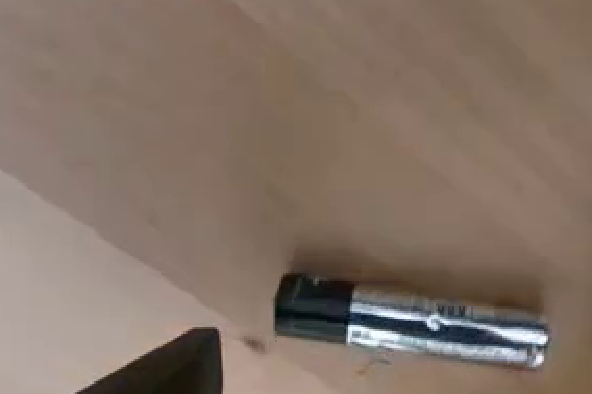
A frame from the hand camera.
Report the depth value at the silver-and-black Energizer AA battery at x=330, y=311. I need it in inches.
4.4 in

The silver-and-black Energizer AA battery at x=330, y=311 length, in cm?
4.5 cm

